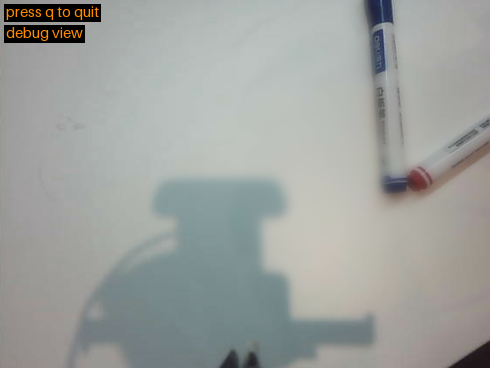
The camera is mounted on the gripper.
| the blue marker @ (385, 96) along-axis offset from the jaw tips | 8.1 in. |
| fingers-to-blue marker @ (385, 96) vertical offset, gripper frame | Up: 0.7 in. |
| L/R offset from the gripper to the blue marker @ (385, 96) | Right: 3.1 in. |
